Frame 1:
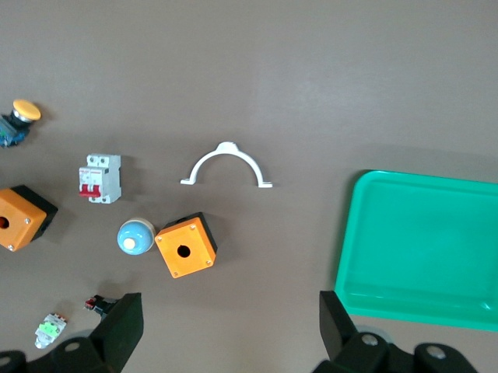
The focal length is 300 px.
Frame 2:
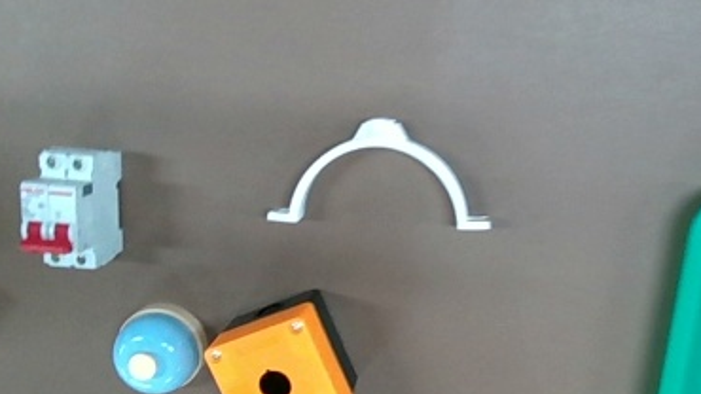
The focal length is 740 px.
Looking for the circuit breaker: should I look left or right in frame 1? left
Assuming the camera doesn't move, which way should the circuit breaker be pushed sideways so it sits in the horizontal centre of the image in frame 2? right
